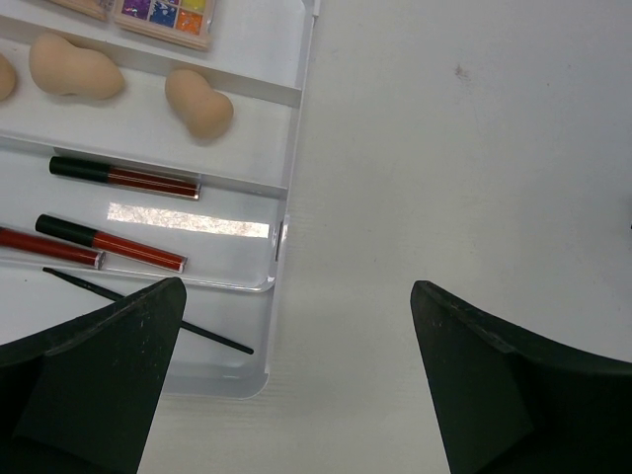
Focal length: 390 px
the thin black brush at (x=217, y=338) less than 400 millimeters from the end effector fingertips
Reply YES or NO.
YES
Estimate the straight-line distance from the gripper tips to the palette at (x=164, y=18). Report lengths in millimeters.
254 millimeters
